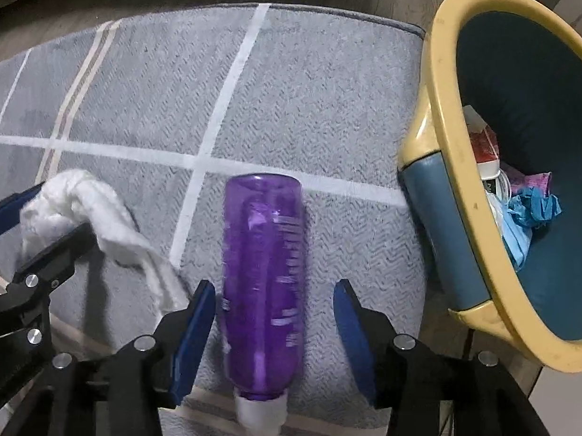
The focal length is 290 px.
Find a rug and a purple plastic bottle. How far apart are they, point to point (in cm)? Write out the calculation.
Rug: pixel (174, 104), depth ≈ 14.9 cm
Purple plastic bottle: pixel (263, 212), depth ≈ 10.6 cm
Difference across the image ≈ 8.2 cm
Depth difference = 14.9 - 10.6 = 4.3 cm
Straight-line distance = sqrt(difference across the image^2 + depth difference^2) = sqrt(8.2^2 + 4.3^2) = 9.3 cm
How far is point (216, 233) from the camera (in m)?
0.136
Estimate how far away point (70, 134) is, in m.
0.159
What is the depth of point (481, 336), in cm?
31.3
